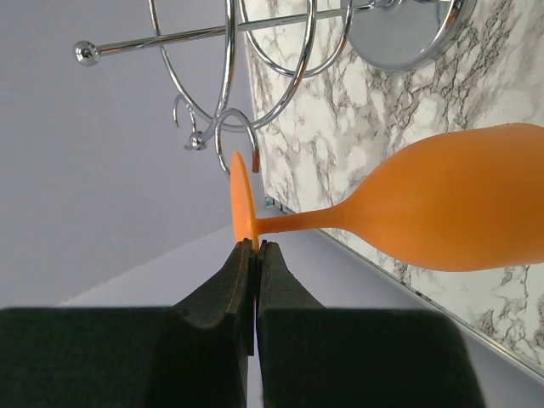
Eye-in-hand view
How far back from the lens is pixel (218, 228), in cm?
The camera is 73.3cm from pixel (218, 228).
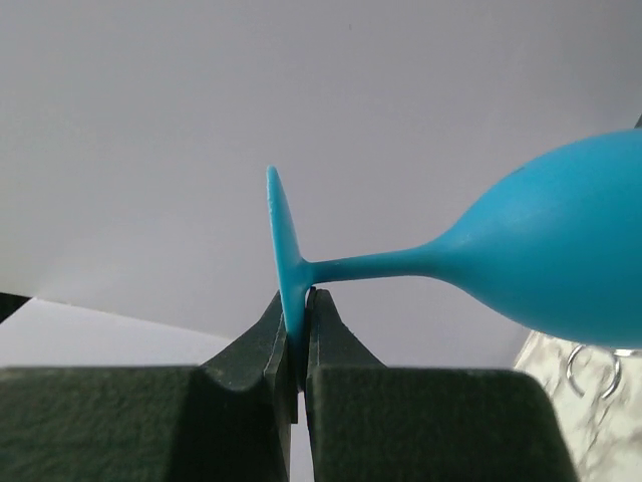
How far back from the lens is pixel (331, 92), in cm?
The camera is 60.4cm from pixel (331, 92).
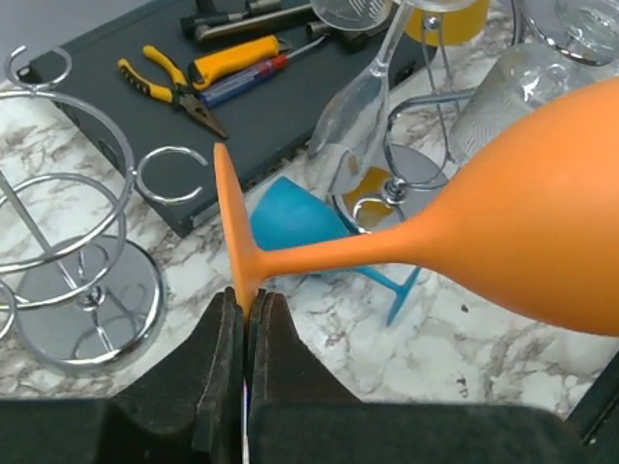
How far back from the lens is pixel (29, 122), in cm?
The camera is 63.3cm from pixel (29, 122).
